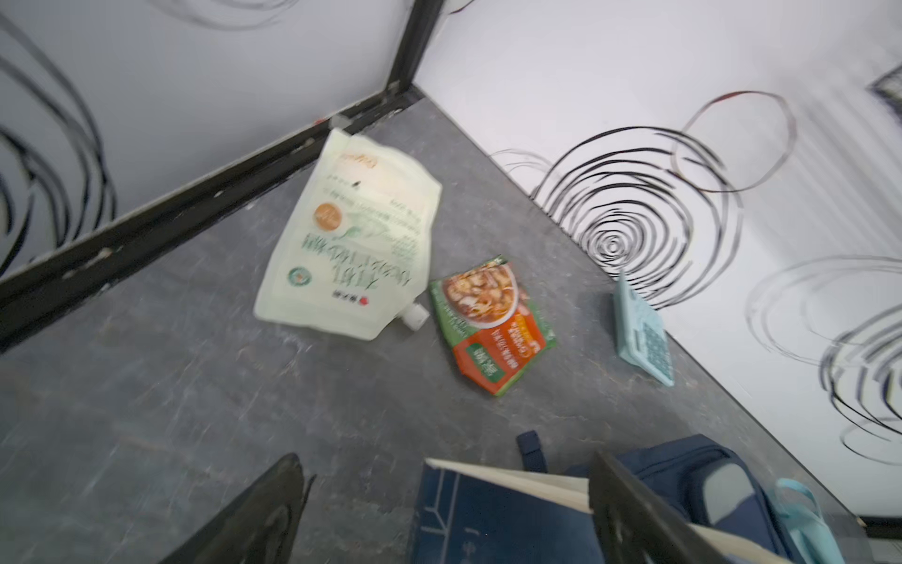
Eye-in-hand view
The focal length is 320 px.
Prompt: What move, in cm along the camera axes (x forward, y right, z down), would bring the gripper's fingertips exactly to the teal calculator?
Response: [34.9, 27.7, 3.1]

